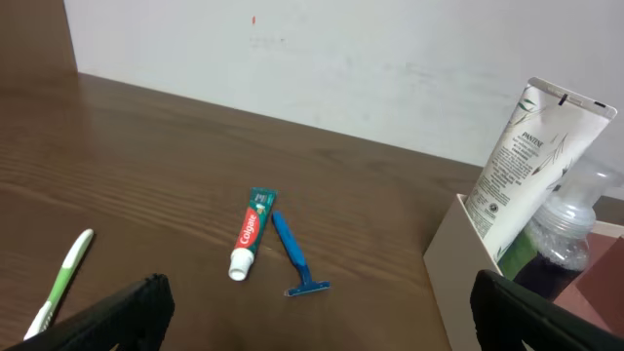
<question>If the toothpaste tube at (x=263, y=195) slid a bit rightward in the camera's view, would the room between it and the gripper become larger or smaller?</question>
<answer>smaller</answer>
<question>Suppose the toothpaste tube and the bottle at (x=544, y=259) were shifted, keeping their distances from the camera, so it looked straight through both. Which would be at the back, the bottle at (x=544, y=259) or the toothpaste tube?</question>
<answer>the toothpaste tube</answer>
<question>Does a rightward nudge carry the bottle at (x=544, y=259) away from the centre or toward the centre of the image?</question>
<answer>away from the centre</answer>
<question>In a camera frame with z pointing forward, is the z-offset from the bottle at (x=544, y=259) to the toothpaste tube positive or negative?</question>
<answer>positive</answer>
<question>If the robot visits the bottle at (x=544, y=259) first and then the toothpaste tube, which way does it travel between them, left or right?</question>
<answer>left</answer>
